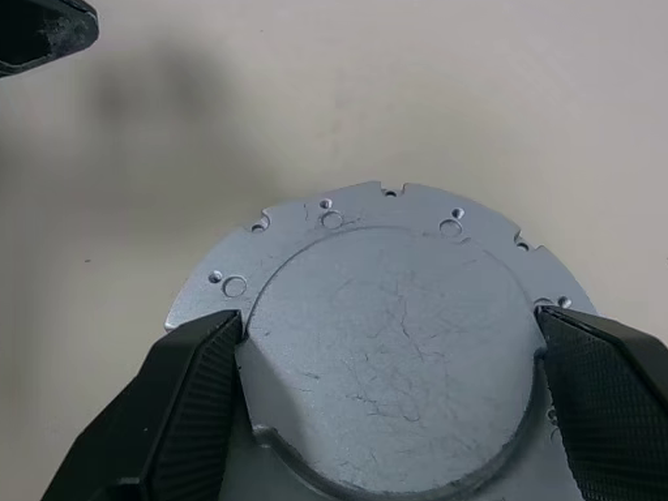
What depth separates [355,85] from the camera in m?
0.200

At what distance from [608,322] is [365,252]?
45mm

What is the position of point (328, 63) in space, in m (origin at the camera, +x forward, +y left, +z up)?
(0.207, 0.002, 0.074)

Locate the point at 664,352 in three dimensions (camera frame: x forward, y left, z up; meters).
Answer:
(0.071, -0.046, -0.014)

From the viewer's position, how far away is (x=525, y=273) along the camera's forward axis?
10.9 centimetres

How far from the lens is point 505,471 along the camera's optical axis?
8.6 cm

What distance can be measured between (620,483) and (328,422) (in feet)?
0.145

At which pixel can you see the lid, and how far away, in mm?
[388,375], 92 mm

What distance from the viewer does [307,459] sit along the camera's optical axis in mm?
83

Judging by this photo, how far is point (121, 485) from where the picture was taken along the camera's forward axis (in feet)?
0.178

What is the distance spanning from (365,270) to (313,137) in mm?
95

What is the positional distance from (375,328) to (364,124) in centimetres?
11.1

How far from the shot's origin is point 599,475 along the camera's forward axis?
7.5cm

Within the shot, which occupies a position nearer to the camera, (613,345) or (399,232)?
(613,345)

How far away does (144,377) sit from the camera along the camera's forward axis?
6.8cm

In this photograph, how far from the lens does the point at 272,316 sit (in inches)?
3.86

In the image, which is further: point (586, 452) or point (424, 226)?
point (424, 226)
